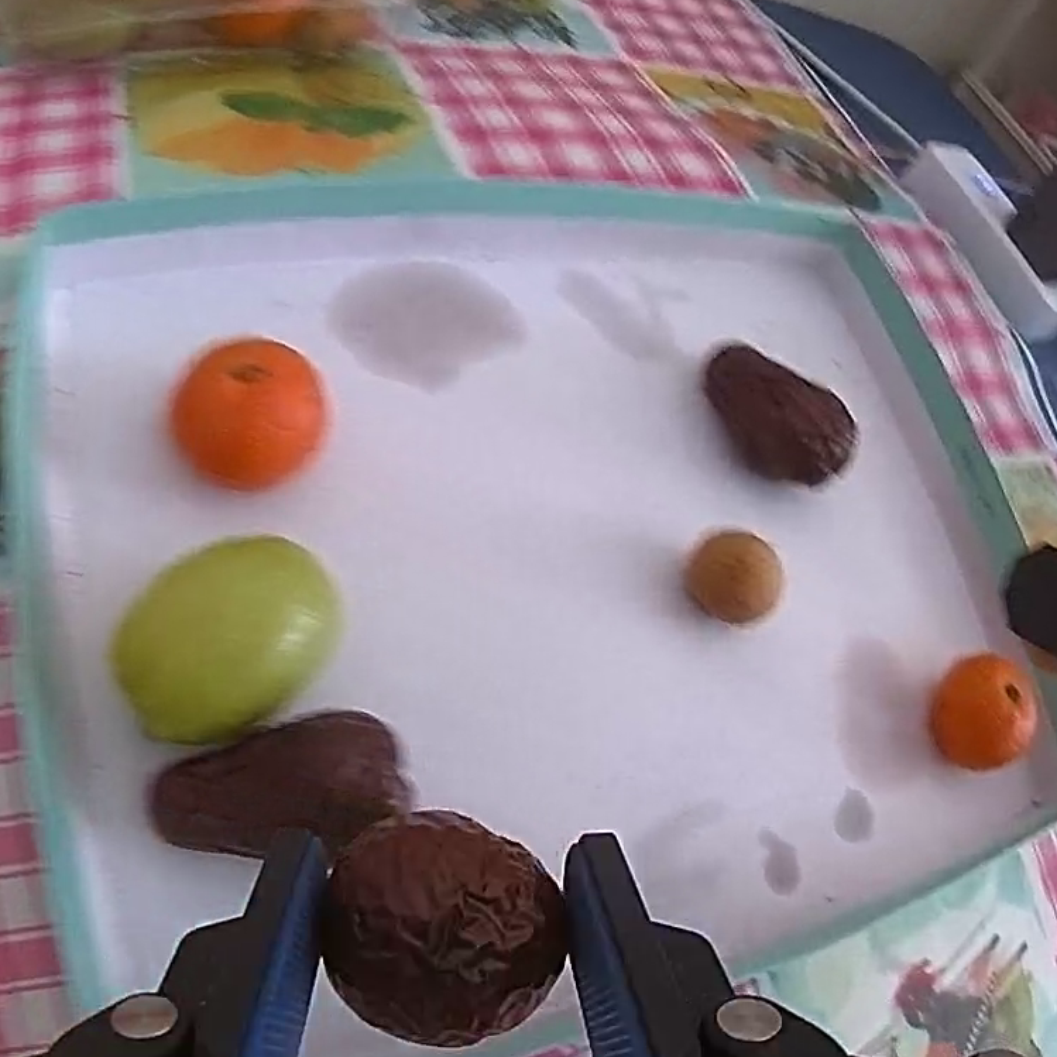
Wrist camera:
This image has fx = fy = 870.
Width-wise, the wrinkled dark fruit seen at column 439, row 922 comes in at 0.03 m.
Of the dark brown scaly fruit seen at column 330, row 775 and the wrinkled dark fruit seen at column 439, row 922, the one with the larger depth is the dark brown scaly fruit.
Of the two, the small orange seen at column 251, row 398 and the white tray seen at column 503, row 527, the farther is the white tray.
